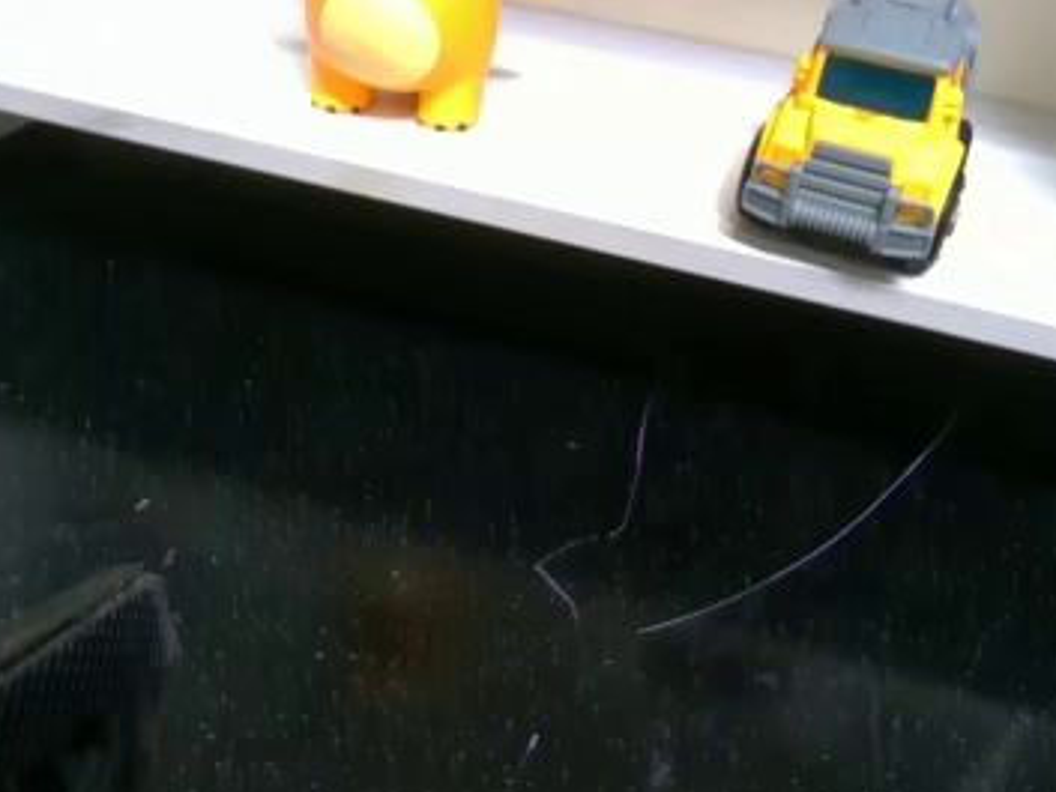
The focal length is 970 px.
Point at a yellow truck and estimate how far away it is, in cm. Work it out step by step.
Location: (860, 150)
Edges: (793, 84), (970, 142)
Span in the image = √((970 − 793)² + (142 − 84)²) = 186 px
Physical span ≈ 5.4 cm
Distance = focal length × physical span ÷ span in the image = 970 × 5.4 ÷ 186 = 28.2 cm
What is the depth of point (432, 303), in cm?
41.5
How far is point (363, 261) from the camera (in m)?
0.436
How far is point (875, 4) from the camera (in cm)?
28.5
